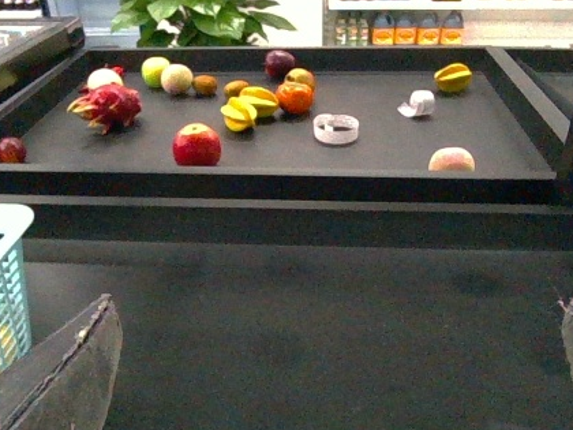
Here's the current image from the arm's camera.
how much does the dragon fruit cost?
Can't tell from the photo.
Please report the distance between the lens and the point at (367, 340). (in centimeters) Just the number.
68.2
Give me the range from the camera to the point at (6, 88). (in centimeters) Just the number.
123.6
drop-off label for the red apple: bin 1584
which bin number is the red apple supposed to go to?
Bin 1584
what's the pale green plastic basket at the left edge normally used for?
It's normally used for holding or carrying items such as shopping.
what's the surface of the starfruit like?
It has pronounced ridges running along its length.
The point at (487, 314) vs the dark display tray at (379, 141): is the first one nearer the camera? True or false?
True.
